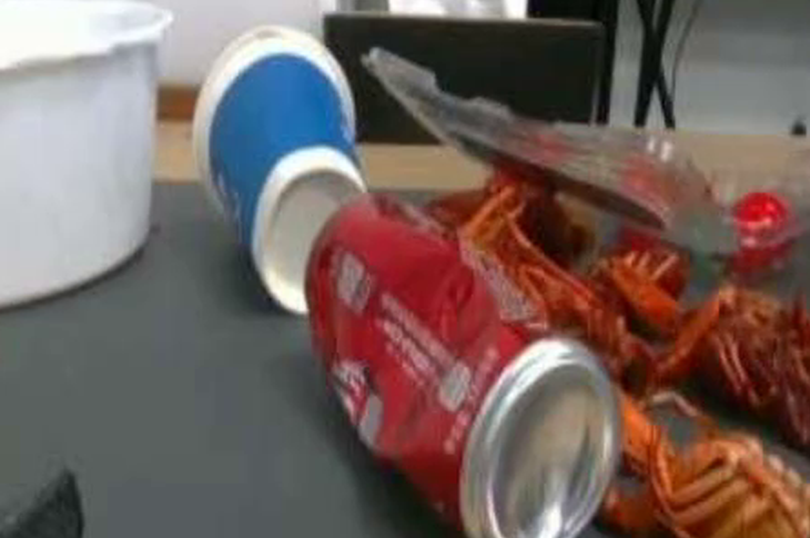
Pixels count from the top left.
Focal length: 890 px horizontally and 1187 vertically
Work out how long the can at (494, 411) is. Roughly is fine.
14 centimeters.

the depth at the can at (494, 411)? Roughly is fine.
25 centimeters.

